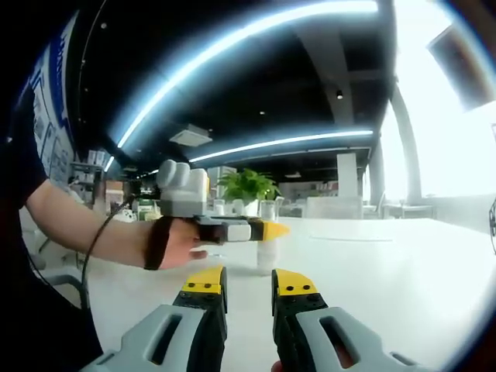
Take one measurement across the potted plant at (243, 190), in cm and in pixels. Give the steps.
True span ≈ 24.4 cm
Opposite edges: (232, 202), (261, 174)
Apparent span = √((261 − 232)² + (202 − 174)²) = 40 px
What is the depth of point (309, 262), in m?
0.301
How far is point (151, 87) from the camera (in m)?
1.989
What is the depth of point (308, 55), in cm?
157.9
